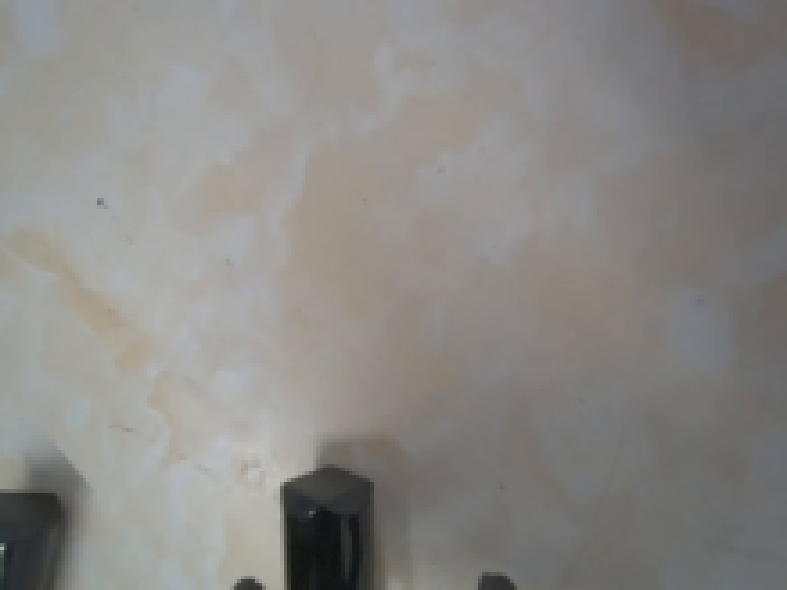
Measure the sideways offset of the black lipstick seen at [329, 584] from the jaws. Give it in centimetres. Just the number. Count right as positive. -0.9
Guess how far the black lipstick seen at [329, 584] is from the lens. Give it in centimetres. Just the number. 9.4
